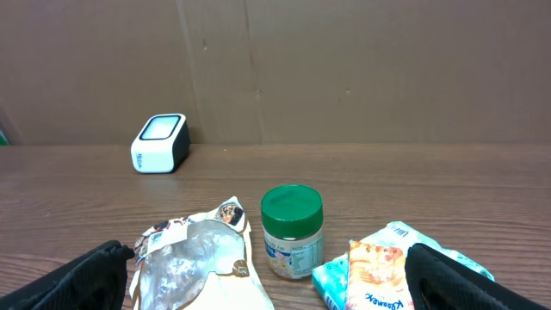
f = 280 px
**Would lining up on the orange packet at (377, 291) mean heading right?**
Yes

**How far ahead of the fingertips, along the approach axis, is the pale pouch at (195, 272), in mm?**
~140 mm

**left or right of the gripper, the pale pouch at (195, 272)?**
Left

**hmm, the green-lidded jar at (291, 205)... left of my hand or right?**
Right

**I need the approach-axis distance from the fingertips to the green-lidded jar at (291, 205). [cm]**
~17.2 cm

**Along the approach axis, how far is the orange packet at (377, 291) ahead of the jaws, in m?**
~0.091 m

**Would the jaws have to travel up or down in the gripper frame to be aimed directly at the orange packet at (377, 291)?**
Down

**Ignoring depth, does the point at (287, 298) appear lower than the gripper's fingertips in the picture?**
Yes

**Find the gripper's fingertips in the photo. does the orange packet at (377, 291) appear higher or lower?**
Lower

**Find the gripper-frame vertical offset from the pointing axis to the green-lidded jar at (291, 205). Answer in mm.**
Down 99 mm

